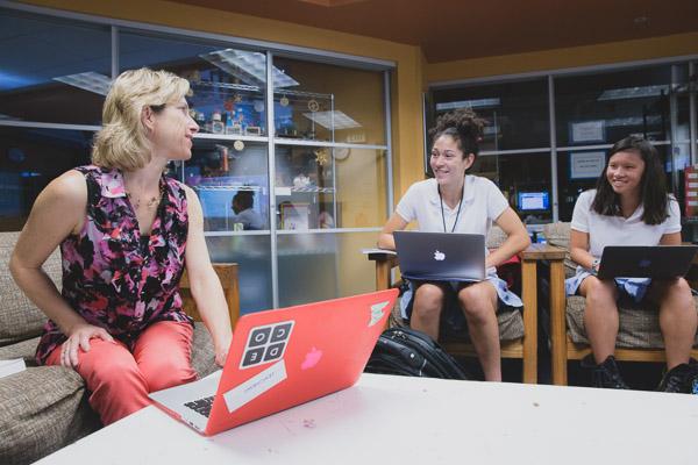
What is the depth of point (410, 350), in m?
1.55
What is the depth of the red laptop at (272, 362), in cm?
74.1
